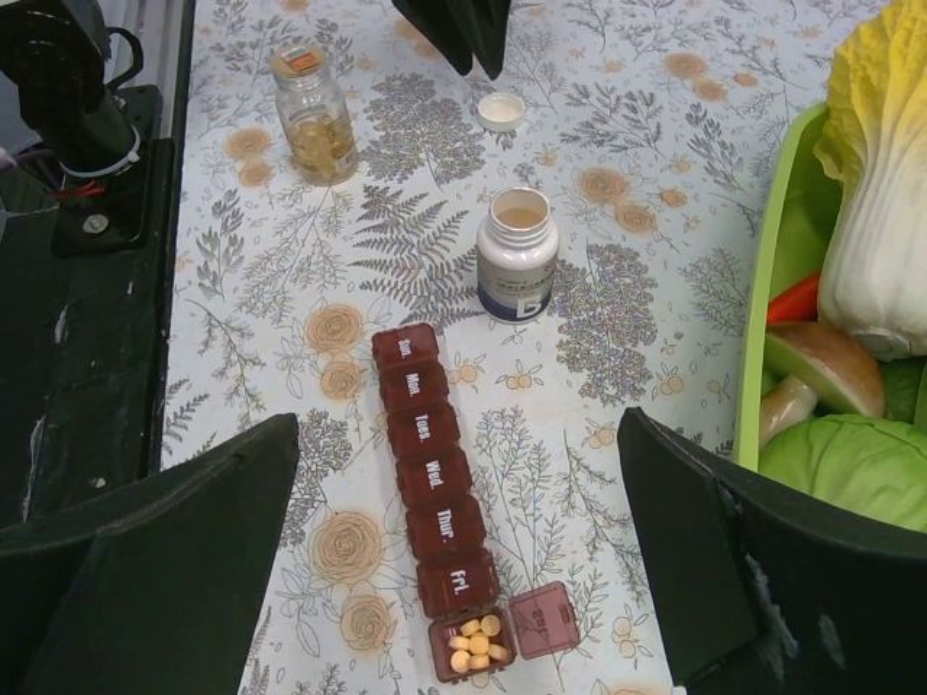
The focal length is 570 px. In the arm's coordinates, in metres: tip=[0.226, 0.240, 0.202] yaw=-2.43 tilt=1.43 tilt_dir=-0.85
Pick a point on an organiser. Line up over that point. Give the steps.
Organiser: at (445, 529)
Spot straight below the gripper: (468, 564)
Gap right in the image ≈ -0.013 m
Gap up in the image ≈ 0.018 m
Image right, in the arm's axes = (cos(yaw), sin(yaw)) = (cos(-2.43), sin(-2.43)) = (-0.757, -0.653)
Image up, in the arm's axes = (-sin(yaw), cos(yaw)) = (0.653, -0.757)
Move = gap right · image right + gap up · image up = -0.013 · (-0.757, -0.653) + 0.018 · (0.653, -0.757) = (0.022, -0.005) m
New position = tip + move = (0.226, 0.240) + (0.022, -0.005) = (0.248, 0.235) m
Distance to move = √(0.022² + (-0.005)²) = 0.023 m
Lined up to begin with (within 0.02 m)? 0.023 ≥ 0.02, so no
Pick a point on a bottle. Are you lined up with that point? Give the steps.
Bottle: at (310, 97)
Spot straight below the gripper: (468, 564)
Gap right in the image ≈ -0.111 m
Gap up in the image ≈ 0.299 m
Image right, in the arm's axes = (cos(yaw), sin(yaw)) = (cos(-2.43), sin(-2.43)) = (-0.757, -0.653)
Image up, in the arm's axes = (-sin(yaw), cos(yaw)) = (0.653, -0.757)
Move = gap right · image right + gap up · image up = -0.111 · (-0.757, -0.653) + 0.299 · (0.653, -0.757) = (0.279, -0.154) m
New position = tip + move = (0.226, 0.240) + (0.279, -0.154) = (0.505, 0.086) m
Distance to move = √(0.279² + (-0.154)²) = 0.319 m
Lined up (within 0.02 m)? 0.319 ≥ 0.02, so no
